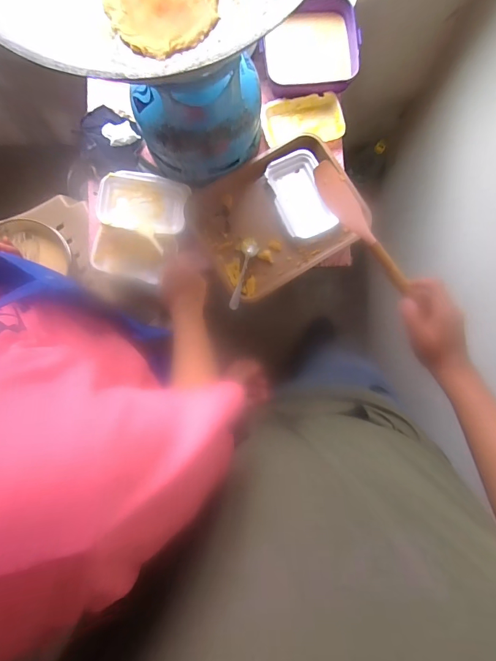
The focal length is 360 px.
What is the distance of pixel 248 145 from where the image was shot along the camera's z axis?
815 millimetres

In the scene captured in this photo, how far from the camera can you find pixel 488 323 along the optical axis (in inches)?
33.99

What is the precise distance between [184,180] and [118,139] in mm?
220

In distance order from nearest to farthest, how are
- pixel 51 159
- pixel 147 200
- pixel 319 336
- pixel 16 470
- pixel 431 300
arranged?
pixel 16 470 → pixel 431 300 → pixel 147 200 → pixel 319 336 → pixel 51 159

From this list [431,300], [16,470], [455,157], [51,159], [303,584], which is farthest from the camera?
[51,159]

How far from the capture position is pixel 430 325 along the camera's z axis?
50.1 centimetres

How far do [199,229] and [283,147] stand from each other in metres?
0.28

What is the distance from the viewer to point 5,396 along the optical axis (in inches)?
6.61

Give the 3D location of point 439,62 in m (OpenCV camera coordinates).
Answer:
(0.572, -0.803, 1.076)

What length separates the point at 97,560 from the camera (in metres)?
0.15

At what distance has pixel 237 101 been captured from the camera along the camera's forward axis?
0.70m

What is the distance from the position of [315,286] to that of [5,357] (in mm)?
1367

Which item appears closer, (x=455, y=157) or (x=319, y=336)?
(x=455, y=157)

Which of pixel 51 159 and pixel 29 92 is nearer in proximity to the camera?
pixel 29 92

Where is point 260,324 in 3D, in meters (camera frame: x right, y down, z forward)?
(0.052, -0.027, 1.502)

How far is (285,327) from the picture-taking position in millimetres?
1539

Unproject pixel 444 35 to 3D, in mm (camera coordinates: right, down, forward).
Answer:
(574, -861, 1048)

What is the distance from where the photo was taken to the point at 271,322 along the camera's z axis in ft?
4.97

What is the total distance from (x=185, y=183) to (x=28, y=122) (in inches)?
57.03

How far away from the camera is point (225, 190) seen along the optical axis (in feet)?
2.79

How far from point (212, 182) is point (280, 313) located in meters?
0.76

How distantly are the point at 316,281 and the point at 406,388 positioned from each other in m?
0.74

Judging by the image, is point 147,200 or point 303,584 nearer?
point 303,584
